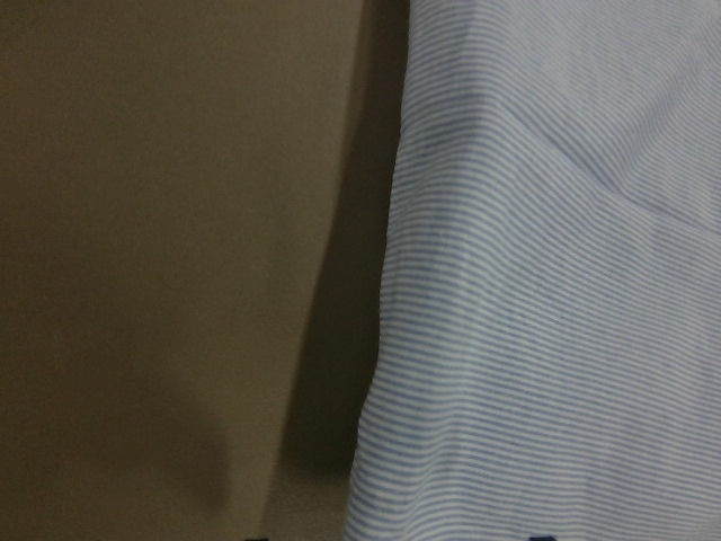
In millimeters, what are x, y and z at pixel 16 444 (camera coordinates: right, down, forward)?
(-94, 47, 142)

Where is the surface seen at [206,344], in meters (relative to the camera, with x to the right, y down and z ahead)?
(-0.047, 0.022, 0.161)

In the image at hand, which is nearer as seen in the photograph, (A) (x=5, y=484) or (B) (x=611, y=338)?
(A) (x=5, y=484)

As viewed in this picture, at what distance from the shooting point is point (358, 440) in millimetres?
162

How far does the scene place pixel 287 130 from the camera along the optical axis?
0.174m

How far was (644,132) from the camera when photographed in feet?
0.689

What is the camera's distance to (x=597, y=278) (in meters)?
0.197

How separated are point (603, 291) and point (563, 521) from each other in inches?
3.33

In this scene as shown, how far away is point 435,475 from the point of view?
0.532 ft

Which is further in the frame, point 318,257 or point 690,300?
point 690,300

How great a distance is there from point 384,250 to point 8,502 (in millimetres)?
133

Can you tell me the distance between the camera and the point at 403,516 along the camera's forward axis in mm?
154

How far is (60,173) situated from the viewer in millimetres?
150

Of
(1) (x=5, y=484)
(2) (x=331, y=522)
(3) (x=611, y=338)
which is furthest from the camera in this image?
(3) (x=611, y=338)

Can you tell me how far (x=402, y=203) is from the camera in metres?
0.171

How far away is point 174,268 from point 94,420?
4.9cm

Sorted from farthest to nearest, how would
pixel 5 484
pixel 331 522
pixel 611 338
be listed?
pixel 611 338
pixel 331 522
pixel 5 484

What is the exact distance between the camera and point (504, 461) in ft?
0.573

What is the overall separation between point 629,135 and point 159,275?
0.589ft

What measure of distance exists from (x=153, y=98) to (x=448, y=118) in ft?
0.297

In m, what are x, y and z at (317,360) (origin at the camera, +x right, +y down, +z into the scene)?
(-0.015, 0.029, 0.173)

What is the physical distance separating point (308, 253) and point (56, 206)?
0.245 ft
